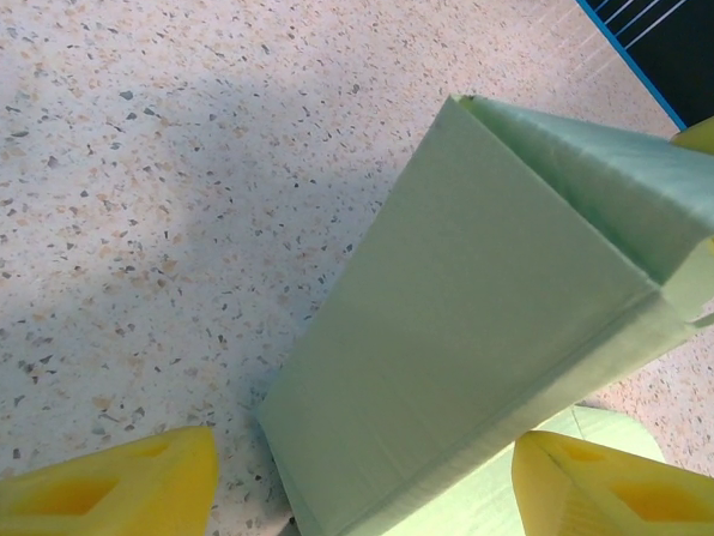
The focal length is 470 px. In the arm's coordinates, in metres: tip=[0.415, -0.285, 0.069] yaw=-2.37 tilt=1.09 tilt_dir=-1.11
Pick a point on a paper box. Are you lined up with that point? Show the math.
Paper box: pixel (490, 294)
Spot straight below the gripper: (359, 454)
Gap right in the image ≈ -0.002 m
Gap up in the image ≈ 0.017 m
Image right, in the arm's axes = (cos(yaw), sin(yaw)) = (cos(-2.37), sin(-2.37)) = (-0.717, -0.697)
Image up, in the arm's axes = (-sin(yaw), cos(yaw)) = (0.697, -0.717)
Move = gap right · image right + gap up · image up = -0.002 · (-0.717, -0.697) + 0.017 · (0.697, -0.717) = (0.013, -0.011) m
Target = tip + move = (0.415, -0.285) + (0.013, -0.011) = (0.428, -0.296) m
Length of the move = √(0.013² + (-0.011)²) = 0.017 m
Lined up (within 0.02 m)? 0.017 < 0.02, so yes
